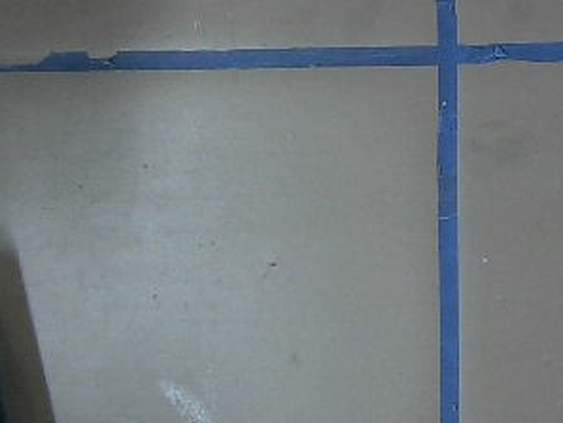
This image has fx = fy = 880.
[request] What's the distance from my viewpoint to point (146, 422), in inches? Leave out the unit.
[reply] 19.9
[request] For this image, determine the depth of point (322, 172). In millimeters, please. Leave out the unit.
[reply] 464
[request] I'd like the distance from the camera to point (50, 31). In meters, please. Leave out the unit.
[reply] 0.483
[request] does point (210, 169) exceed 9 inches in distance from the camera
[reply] yes
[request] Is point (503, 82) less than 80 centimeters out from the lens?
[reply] yes
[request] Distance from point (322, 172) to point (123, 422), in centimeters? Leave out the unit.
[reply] 17.8
